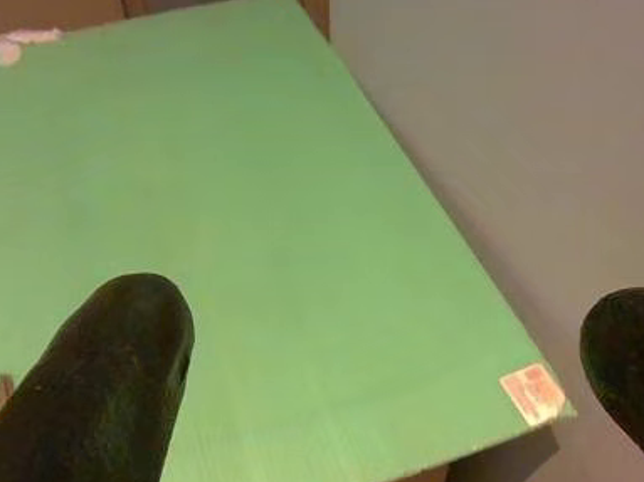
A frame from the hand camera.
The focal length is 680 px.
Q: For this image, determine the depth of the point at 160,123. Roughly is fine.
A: 51 cm
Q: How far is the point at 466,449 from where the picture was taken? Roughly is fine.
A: 32 cm
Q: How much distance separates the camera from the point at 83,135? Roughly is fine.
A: 50 cm
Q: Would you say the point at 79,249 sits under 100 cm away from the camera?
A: Yes
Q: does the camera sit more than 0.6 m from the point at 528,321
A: No
